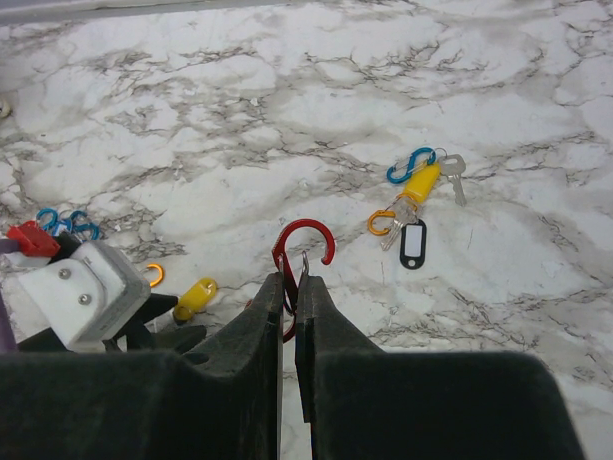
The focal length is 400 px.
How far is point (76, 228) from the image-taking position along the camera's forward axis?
0.437 m

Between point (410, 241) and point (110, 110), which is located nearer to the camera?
point (410, 241)

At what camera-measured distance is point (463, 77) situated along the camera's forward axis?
40.4cm

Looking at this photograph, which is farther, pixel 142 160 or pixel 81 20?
pixel 81 20

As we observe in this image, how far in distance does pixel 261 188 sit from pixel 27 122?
0.346 m

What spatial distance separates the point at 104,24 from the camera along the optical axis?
54.7 centimetres

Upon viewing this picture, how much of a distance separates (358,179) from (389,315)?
0.135 metres

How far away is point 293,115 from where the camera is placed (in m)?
0.431

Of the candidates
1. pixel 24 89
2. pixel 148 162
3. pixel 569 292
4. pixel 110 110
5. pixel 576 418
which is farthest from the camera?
pixel 24 89

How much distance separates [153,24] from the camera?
527mm

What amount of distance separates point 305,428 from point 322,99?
0.411 metres

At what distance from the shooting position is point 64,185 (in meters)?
0.465

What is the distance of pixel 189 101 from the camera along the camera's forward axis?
46.8 cm

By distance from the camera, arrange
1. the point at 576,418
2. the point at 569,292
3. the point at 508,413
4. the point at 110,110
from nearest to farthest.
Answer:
the point at 508,413
the point at 576,418
the point at 569,292
the point at 110,110

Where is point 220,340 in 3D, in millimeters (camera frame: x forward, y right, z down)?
(85, -19, 24)

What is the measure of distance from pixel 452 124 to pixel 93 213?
15.66 inches

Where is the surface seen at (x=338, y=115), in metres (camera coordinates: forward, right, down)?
(0.419, 0.034, -0.122)

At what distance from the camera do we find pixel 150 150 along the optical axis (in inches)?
17.96

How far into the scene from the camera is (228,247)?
395 mm

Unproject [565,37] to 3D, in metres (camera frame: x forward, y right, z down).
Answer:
(0.396, 0.265, -0.197)

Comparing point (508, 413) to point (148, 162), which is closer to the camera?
point (508, 413)

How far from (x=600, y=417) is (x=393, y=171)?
0.259 metres

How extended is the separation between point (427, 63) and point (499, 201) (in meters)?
0.172
